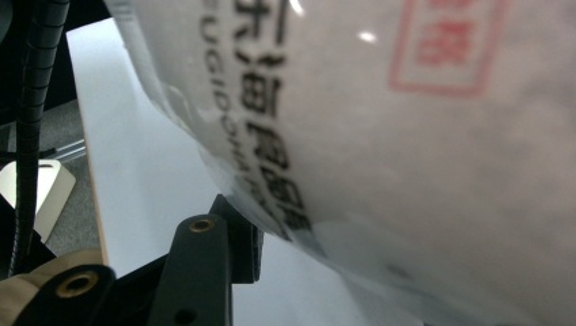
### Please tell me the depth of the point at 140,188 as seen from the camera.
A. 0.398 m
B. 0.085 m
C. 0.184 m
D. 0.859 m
C.

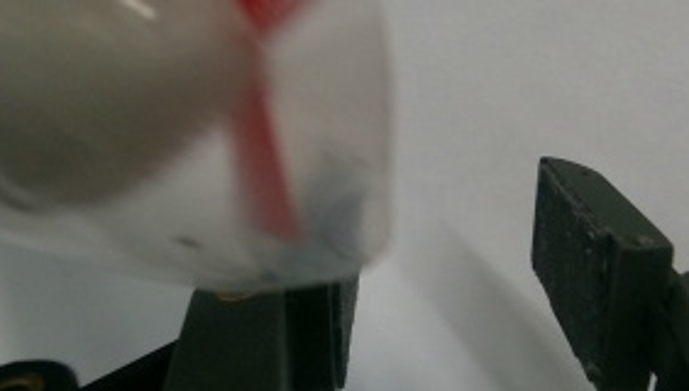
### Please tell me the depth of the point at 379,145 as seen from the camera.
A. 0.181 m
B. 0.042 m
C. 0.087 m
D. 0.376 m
A.

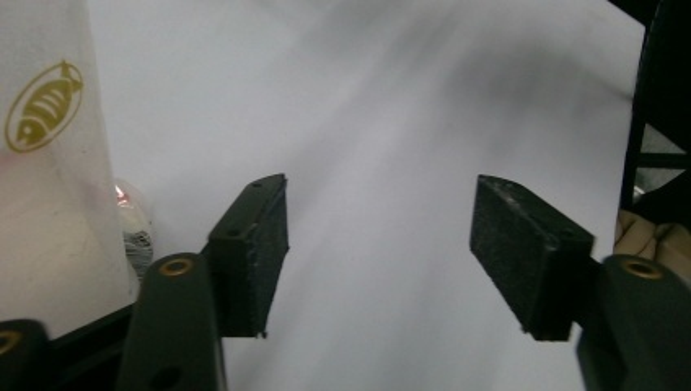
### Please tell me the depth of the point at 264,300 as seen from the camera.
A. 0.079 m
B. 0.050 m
A.

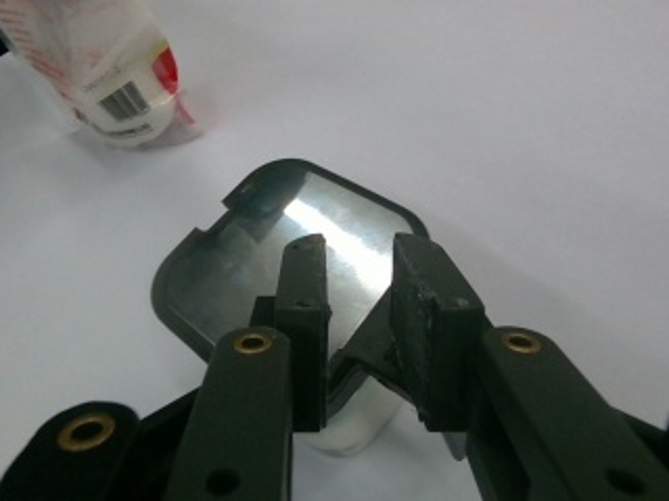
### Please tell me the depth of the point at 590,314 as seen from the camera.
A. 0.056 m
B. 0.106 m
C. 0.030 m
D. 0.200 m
D.

